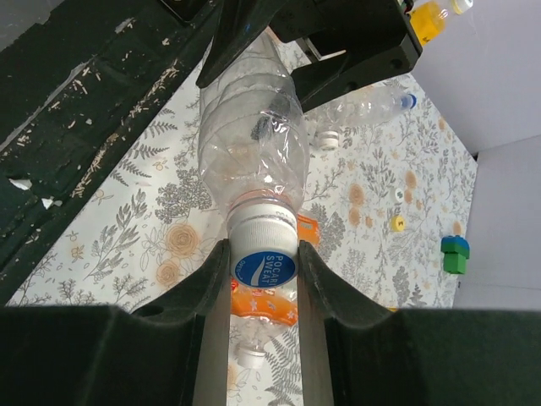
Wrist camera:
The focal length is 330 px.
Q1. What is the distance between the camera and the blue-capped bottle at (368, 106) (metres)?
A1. approx. 0.547 metres

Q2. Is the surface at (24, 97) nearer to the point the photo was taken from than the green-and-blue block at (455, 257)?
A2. yes

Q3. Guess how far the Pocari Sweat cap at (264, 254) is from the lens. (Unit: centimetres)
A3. approx. 12.8 centimetres

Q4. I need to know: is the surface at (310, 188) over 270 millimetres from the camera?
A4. yes

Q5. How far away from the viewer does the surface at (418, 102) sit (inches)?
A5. approx. 30.0 inches

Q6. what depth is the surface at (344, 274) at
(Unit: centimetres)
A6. approx. 54.4 centimetres

